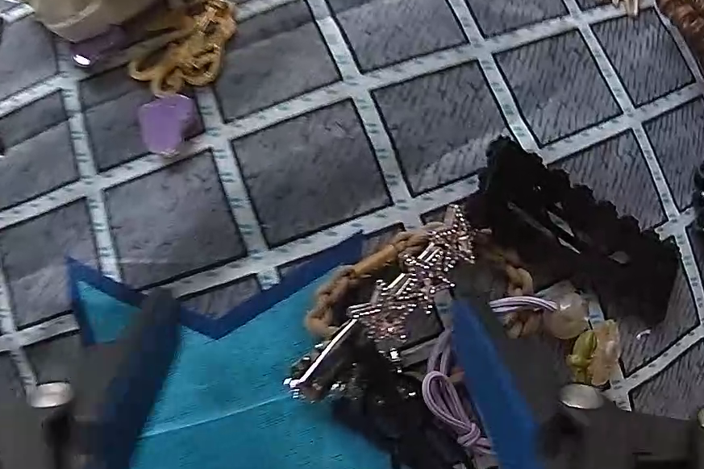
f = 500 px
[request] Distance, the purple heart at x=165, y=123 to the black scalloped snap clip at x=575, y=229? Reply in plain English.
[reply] Just about 125 mm.
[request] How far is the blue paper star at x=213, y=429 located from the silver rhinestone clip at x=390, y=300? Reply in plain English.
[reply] Approximately 63 mm.
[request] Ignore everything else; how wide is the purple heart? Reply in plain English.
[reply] Maybe 18 mm.
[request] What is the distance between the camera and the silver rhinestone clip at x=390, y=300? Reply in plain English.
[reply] I'd estimate 120 mm.
